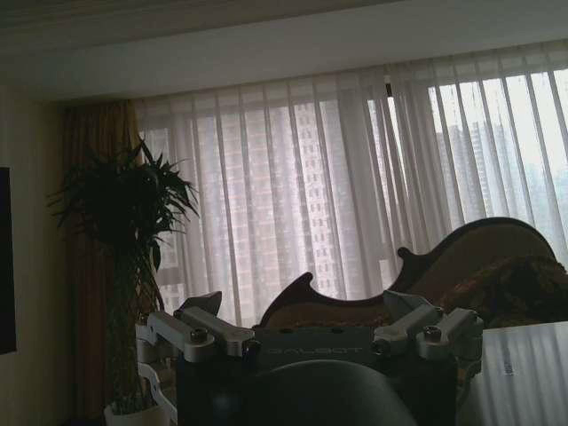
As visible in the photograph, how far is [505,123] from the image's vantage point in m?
2.605

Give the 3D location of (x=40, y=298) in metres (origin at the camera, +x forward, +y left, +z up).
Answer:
(2.222, 1.572, -0.525)

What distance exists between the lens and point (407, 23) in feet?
6.610

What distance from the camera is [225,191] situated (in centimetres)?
263.7

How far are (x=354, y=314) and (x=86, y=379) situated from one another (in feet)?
6.207

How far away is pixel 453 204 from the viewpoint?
256.9cm

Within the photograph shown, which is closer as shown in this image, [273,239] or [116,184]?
[116,184]

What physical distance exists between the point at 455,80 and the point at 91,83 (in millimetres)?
2624

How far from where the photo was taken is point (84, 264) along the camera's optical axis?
8.054ft

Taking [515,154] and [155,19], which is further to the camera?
[515,154]

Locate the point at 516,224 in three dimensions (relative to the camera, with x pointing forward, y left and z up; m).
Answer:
(1.907, -1.272, -0.044)

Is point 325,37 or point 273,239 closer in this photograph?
point 325,37

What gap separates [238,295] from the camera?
2.551m

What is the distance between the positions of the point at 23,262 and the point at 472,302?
253.8 centimetres

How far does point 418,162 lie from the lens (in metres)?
2.617

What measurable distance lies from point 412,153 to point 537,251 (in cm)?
108.9

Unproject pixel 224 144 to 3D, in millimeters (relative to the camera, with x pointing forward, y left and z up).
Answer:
(2676, 460, 557)

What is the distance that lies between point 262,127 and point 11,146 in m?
1.618

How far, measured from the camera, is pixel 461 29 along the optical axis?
2162mm

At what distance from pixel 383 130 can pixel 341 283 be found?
1189 millimetres

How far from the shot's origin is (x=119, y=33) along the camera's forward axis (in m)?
1.856
